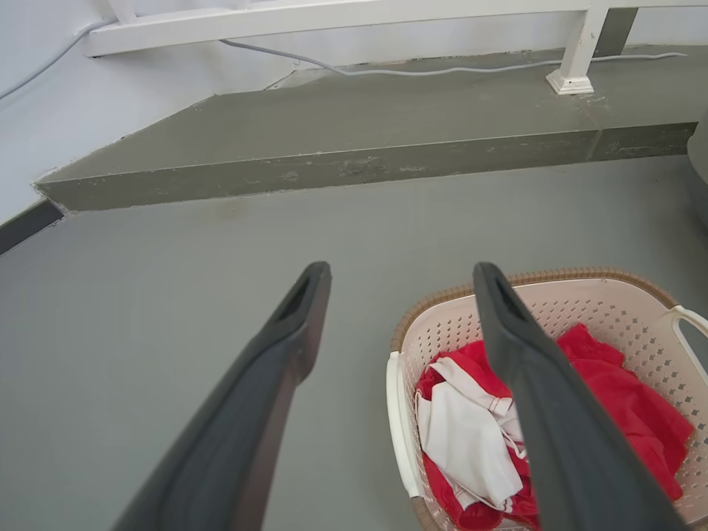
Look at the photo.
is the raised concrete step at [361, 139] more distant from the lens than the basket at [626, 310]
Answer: yes
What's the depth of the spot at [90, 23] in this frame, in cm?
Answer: 59.3 centimeters
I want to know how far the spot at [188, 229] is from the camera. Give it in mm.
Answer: 667 millimeters
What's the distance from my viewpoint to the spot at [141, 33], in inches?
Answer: 23.4 inches
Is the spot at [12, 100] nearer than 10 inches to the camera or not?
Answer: no
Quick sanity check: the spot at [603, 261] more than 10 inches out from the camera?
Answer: yes
